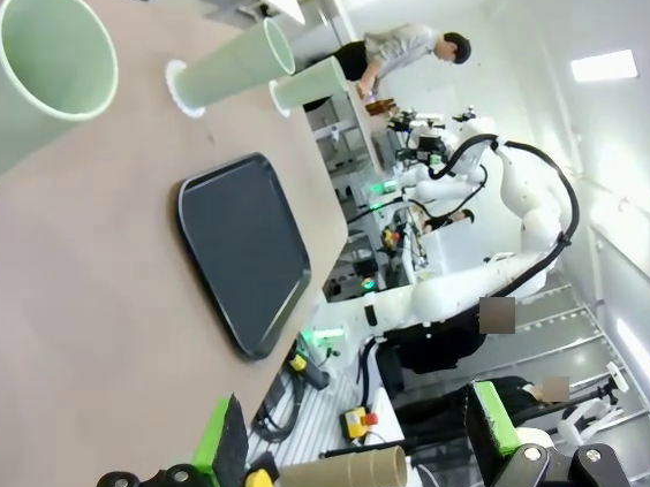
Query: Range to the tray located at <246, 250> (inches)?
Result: approximately 24.8 in
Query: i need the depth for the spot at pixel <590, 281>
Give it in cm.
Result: approximately 402.7 cm
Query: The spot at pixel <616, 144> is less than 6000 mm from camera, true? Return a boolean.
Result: true
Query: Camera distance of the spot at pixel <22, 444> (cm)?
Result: approximately 22.2 cm
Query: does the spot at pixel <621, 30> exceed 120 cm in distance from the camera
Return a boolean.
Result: true
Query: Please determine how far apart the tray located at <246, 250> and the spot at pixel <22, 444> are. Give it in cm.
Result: approximately 44.0 cm
